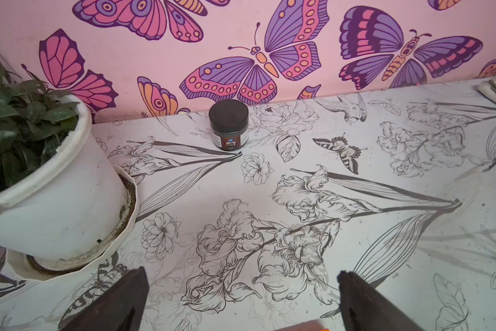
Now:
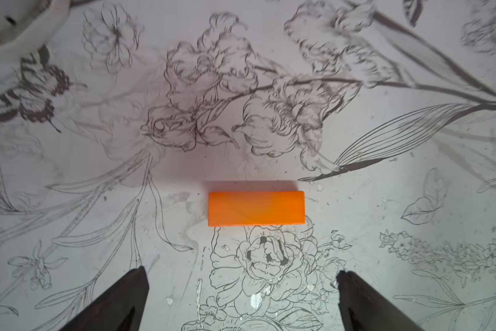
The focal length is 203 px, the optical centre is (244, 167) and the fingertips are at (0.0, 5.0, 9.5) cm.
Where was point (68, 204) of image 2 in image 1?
out of view
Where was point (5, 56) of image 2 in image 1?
[90, 267]
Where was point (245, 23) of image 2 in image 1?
[246, 202]
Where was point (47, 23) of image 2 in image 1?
[122, 237]
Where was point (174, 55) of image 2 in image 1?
[202, 235]
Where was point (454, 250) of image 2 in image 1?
out of view
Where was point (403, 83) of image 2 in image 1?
[370, 211]
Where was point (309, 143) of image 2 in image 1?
[317, 279]
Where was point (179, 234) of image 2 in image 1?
out of view
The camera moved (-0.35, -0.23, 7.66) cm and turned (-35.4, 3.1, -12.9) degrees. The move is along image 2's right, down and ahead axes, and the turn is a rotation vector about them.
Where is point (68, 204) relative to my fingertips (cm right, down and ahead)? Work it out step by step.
In image 1: out of view, so can't triangulate
Depth ≈ 18.1 cm
Right of the camera ≈ -15.7 cm
Down from the camera ≈ 3.1 cm
From the fingertips = (right, down, depth) - fingertips = (-15.7, 3.1, 18.1) - (0.0, 5.0, 9.5) = (-15.7, -1.9, 8.6) cm
Between the fingers? no
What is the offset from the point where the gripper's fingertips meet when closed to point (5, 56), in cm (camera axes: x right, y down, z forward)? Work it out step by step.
In image 1: (90, 267)
Lens distortion: small
Without the rotation = (90, 267) rotated by (35.4, -3.1, 12.9) degrees = (76, 99)
Shift in x = 76 - 5 = 71 px
Pixels from centre = 76 - 244 = -168 px
Depth = (focal length × move right - pixels from centre × move ahead) / shift = (203 × (-0.35) - (-168) × 7.66) / 71 = (-71.05 - (-1286.88)) / 71 = 1215.83 / 71 = 17.1 cm
Right of the camera ≈ -20.3 cm
Down from the camera ≈ -8.8 cm
From the fingertips = (right, down, depth) - fingertips = (-20.3, -8.8, 17.1) - (0.0, 5.0, 9.5) = (-20.3, -13.8, 7.6) cm
Between the fingers? no
